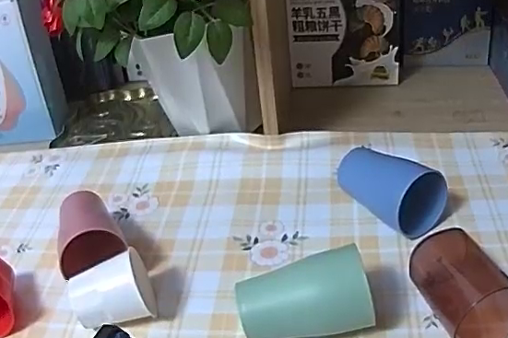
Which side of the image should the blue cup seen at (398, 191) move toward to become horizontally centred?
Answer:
left
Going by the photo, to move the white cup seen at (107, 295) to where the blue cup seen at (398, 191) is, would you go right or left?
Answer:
right
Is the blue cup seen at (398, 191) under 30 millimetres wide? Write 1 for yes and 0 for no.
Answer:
0
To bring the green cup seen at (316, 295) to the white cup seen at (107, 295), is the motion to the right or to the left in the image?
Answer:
left
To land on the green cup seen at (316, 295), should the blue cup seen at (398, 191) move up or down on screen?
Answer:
down
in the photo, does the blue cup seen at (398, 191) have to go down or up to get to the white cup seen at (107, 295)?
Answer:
down
